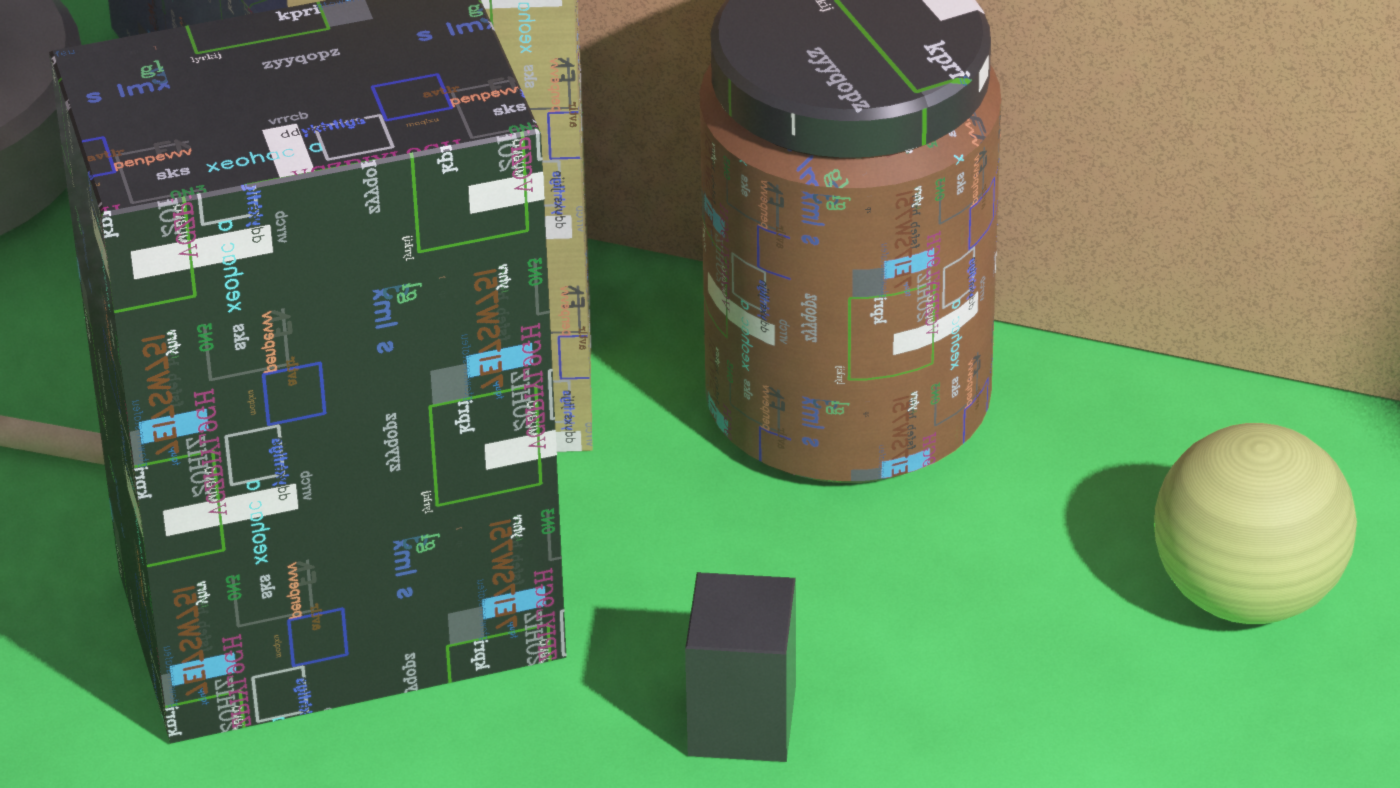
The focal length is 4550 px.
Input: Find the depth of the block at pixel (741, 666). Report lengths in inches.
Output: Depth: 42.2 inches.
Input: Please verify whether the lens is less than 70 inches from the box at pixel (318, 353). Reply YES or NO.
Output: YES
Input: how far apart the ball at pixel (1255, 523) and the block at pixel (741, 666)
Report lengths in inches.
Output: I get 5.1 inches.
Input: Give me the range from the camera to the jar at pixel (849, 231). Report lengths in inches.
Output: It's 43.6 inches away.
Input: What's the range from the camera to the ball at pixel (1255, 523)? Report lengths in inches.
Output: Approximately 43.0 inches.
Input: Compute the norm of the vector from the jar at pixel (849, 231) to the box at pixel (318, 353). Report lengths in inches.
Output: The distance is about 5.7 inches.
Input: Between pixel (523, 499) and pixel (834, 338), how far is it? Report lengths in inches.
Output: I get 3.8 inches.
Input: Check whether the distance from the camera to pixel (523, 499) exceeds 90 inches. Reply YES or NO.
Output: NO
